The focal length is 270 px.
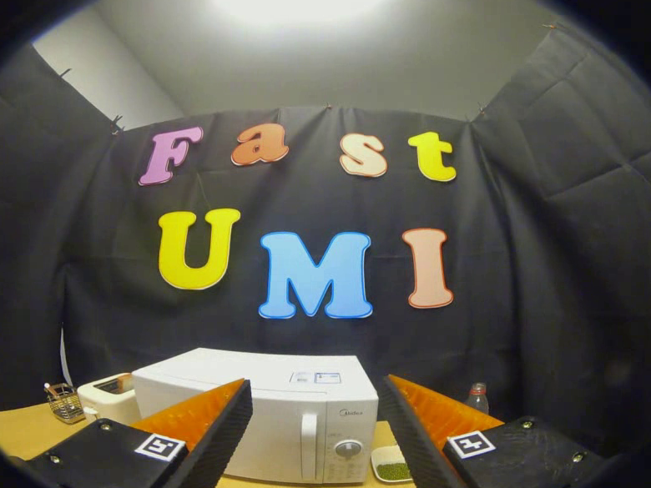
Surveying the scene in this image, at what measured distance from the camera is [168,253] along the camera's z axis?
2.713 feet

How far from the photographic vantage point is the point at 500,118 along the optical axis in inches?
29.88

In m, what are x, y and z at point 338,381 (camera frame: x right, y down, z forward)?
(0.021, 0.239, 0.367)

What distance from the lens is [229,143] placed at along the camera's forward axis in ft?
3.272

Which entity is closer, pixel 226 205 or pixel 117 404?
pixel 117 404

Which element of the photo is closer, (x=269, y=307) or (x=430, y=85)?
(x=269, y=307)

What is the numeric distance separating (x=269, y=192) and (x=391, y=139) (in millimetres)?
541

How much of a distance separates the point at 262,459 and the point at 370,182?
931 millimetres

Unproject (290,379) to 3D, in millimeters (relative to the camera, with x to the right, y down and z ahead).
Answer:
(-54, 243, 379)

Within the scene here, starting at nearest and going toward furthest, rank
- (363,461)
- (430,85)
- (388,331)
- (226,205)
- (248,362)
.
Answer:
(363,461) < (248,362) < (388,331) < (226,205) < (430,85)

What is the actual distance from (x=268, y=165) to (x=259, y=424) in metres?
0.907

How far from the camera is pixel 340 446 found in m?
0.277

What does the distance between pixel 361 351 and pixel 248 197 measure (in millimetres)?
679

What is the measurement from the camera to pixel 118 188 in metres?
0.895

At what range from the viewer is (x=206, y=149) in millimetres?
986

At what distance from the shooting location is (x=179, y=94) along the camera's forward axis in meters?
2.057

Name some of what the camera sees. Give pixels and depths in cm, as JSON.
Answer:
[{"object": "bottle", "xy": [477, 397], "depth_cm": 33.0}, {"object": "toaster", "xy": [108, 395], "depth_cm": 31.4}, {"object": "microwave", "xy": [269, 420], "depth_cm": 29.0}]

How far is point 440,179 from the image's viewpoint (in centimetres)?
93.0
